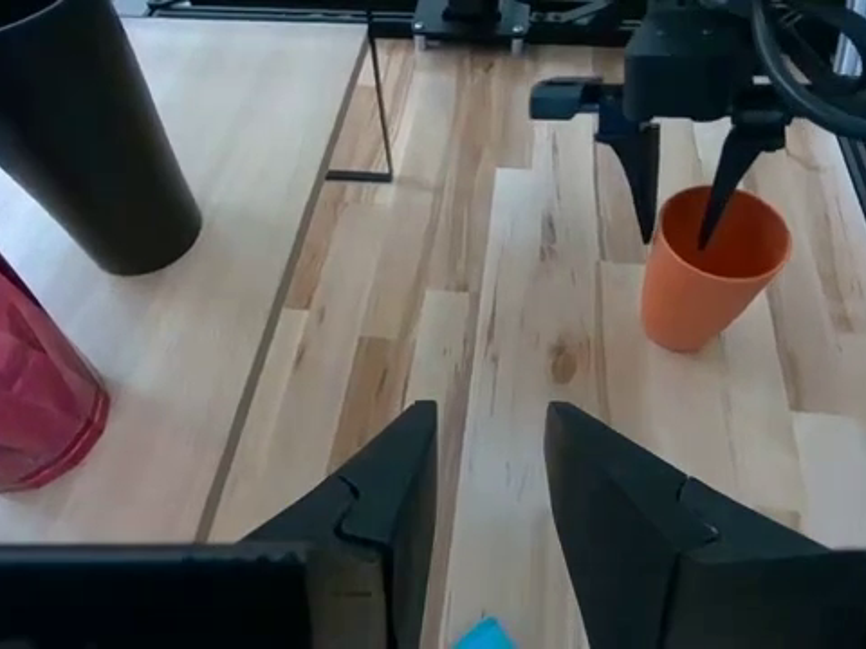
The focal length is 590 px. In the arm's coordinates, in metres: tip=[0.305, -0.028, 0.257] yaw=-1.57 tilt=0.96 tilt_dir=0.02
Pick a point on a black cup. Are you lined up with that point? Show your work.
Black cup: pixel (24, 63)
Spot straight below the gripper: (486, 637)
Gap right in the image ~ -0.155 m
Gap up in the image ~ 0.140 m
Image right, in the arm's axes = (cos(yaw), sin(yaw)) = (cos(-1.57), sin(-1.57)) = (0.001, -1.000)
Image up, in the arm's axes = (-sin(yaw), cos(yaw)) = (1.000, 0.001)
Move = gap right * image right + gap up * image up = -0.155 * (0.001, -1.000) + 0.140 * (1.000, 0.001) = (0.140, 0.155) m
Target = tip + move = (0.305, -0.028) + (0.140, 0.155) = (0.445, 0.127) m
Length of the move = sqrt(0.140**2 + 0.155**2) = 0.209 m
Lined up (within 0.02 m)? 0.209 >= 0.02, so no
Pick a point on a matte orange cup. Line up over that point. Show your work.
Matte orange cup: pixel (702, 282)
Spot straight below the gripper: (486, 637)
Gap right in the image ~ 0.137 m
Gap up in the image ~ 0.179 m
Image right, in the arm's axes = (cos(yaw), sin(yaw)) = (cos(-1.57), sin(-1.57)) = (0.001, -1.000)
Image up, in the arm's axes = (-sin(yaw), cos(yaw)) = (1.000, 0.001)
Move = gap right * image right + gap up * image up = 0.137 * (0.001, -1.000) + 0.179 * (1.000, 0.001) = (0.179, -0.137) m
Target = tip + move = (0.305, -0.028) + (0.179, -0.137) = (0.484, -0.165) m
Length of the move = sqrt(0.179**2 + (-0.137)**2) = 0.225 m
Lined up before moving (within 0.02 m)? 0.225 >= 0.02, so no
